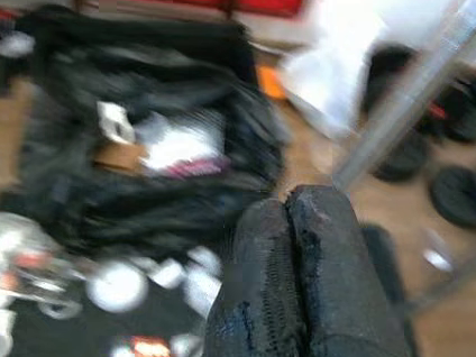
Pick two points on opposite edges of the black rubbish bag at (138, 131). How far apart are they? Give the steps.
Actual span: about 44.8 cm
Endpoints: (25, 129), (277, 135)
Span in the image = sqrt((277 - 25)^2 + (135 - 129)^2) = 252 px
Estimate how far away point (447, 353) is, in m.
0.93
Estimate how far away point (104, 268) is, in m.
0.80
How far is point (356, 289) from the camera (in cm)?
6.7
